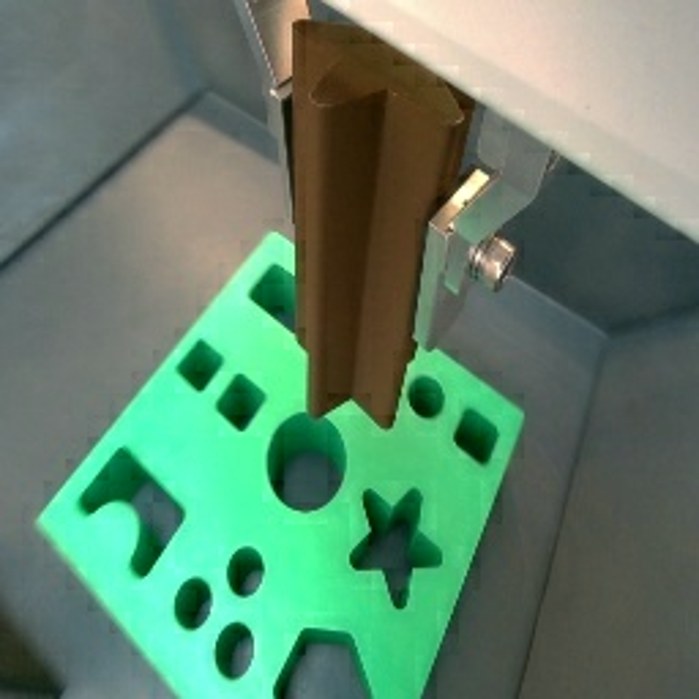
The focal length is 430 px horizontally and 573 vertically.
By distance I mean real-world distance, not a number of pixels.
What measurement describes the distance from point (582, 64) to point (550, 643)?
0.939 ft

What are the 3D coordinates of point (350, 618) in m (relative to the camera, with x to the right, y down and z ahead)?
(0.005, 0.115, 0.241)

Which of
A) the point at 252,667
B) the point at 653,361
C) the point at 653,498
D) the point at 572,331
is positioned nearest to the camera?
the point at 252,667

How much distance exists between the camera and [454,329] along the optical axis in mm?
388

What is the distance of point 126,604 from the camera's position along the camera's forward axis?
23.9cm

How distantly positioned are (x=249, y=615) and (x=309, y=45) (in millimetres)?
219

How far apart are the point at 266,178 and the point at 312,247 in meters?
0.371

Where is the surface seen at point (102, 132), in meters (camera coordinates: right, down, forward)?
(-0.258, -0.176, 0.456)

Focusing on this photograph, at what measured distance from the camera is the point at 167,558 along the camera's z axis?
25.0 centimetres

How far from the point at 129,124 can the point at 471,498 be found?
1.508ft

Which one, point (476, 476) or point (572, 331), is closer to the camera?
point (476, 476)

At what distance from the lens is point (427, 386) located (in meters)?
0.317

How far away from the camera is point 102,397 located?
348mm

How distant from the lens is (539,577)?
0.989 ft

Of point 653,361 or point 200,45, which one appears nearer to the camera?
point 653,361

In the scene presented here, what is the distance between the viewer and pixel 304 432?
312 millimetres

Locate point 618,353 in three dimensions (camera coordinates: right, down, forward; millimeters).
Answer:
(242, 3, 369)

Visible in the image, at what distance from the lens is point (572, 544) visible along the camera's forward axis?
29.8 centimetres

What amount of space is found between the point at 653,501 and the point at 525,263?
189 millimetres

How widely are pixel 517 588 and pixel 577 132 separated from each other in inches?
11.35

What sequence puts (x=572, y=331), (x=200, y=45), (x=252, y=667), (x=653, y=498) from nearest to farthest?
(x=252, y=667)
(x=653, y=498)
(x=572, y=331)
(x=200, y=45)

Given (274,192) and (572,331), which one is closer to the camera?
(572,331)

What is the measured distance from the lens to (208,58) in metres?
0.500
